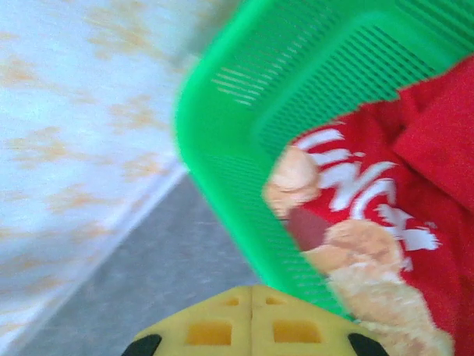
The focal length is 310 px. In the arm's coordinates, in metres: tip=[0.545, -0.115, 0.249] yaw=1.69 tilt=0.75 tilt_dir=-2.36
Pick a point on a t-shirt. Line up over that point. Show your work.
T-shirt: pixel (436, 155)
Spot straight below the gripper: (350, 254)
Offset right in the picture: about 0.057 m
Offset up in the picture: about 0.070 m
Picture right, in the arm's axes = (cos(yaw), sin(yaw)) = (cos(1.69), sin(1.69)) = (-0.119, 0.993)
Picture up, in the arm's axes = (-sin(yaw), cos(yaw)) = (-0.993, -0.119)
Move = offset right * picture right + offset up * picture up = 0.057 * (-0.119, 0.993) + 0.070 * (-0.993, -0.119) = (-0.076, 0.048) m
New position = tip + move = (0.545, -0.115) + (-0.076, 0.048) = (0.469, -0.067) m
Distance to move = sqrt((-0.076)^2 + 0.048^2) = 0.090 m
Lined up to begin with (within 0.02 m)? 0.090 >= 0.02, so no
